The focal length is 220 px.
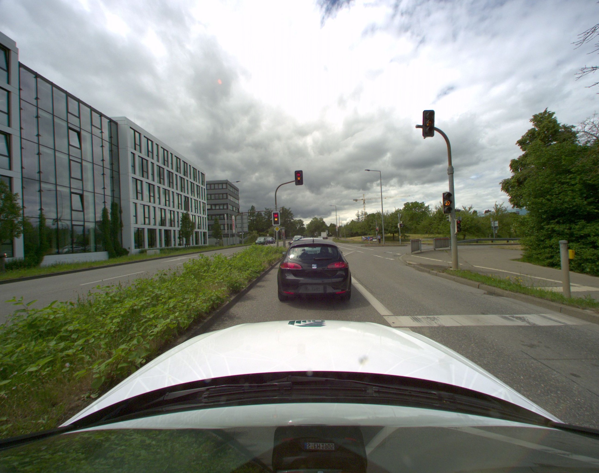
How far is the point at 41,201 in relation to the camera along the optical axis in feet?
70.0

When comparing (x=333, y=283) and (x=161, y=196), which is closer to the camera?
(x=333, y=283)

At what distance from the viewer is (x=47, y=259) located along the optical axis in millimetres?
21662

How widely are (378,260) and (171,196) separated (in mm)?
40462

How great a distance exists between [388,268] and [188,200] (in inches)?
1846

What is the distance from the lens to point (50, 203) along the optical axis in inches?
1043

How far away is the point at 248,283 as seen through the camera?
21.9ft

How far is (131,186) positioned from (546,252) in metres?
41.5

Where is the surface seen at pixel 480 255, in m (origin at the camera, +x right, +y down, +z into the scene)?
(11.47, 1.28, 14.55)

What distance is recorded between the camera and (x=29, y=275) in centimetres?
948

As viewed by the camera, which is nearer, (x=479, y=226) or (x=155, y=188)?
(x=155, y=188)

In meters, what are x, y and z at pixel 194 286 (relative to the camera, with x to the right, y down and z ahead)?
(-2.44, 1.15, 5.02)

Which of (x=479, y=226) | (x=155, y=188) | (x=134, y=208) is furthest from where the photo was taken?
(x=479, y=226)

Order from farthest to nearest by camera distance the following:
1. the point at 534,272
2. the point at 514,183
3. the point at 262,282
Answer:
1. the point at 514,183
2. the point at 534,272
3. the point at 262,282

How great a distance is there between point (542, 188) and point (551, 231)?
6.18 feet

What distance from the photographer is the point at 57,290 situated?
7089 millimetres

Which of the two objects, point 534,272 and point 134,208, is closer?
point 534,272

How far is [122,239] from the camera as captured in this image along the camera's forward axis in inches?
1203

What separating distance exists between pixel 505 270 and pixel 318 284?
870 cm

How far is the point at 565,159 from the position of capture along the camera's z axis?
898cm

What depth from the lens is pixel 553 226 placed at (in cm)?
934

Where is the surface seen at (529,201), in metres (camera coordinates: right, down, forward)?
(10.78, -1.60, 10.72)

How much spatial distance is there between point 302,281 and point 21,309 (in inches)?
258
